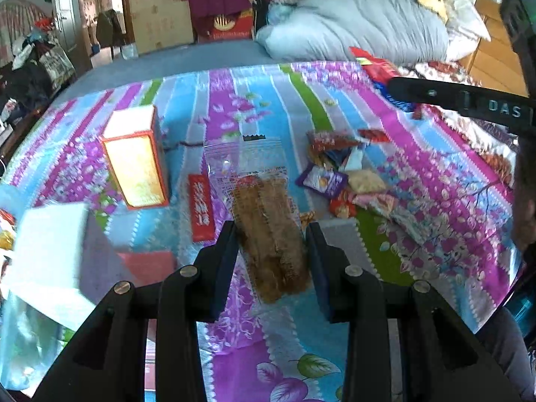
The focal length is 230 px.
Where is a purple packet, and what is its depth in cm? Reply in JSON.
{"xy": [326, 183], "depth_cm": 36.0}
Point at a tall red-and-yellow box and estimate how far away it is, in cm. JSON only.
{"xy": [130, 139], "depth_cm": 24.2}
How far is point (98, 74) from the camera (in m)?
0.807
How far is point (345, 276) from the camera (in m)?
0.073
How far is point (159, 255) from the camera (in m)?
0.249
